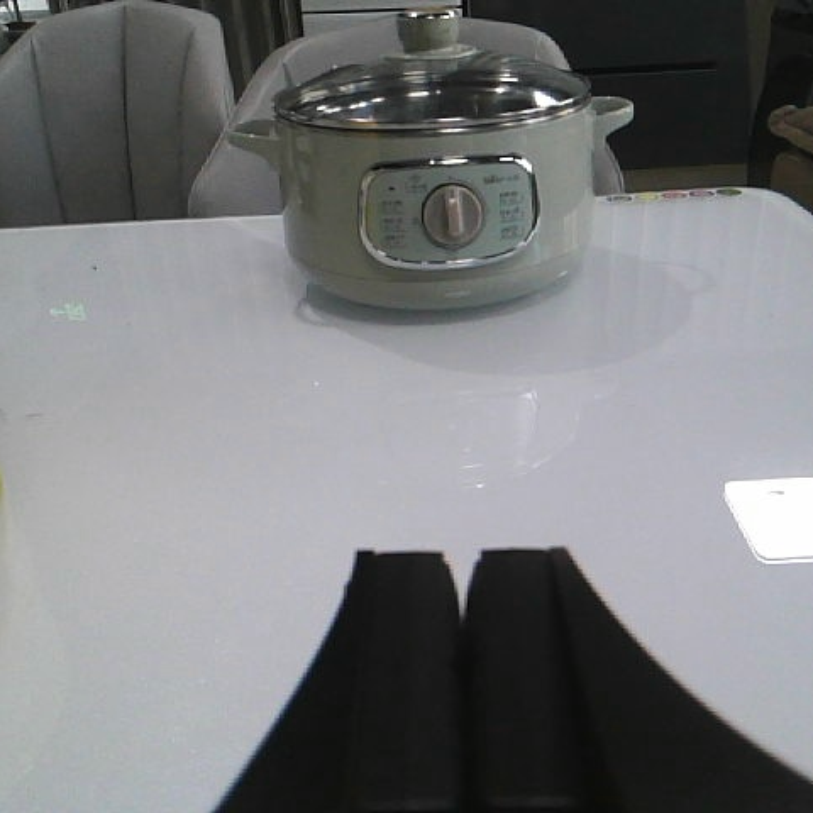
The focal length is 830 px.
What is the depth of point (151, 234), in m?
0.81
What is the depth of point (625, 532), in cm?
39.1
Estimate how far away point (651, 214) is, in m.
0.81
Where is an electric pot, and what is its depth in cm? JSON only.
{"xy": [434, 165], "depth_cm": 54.0}
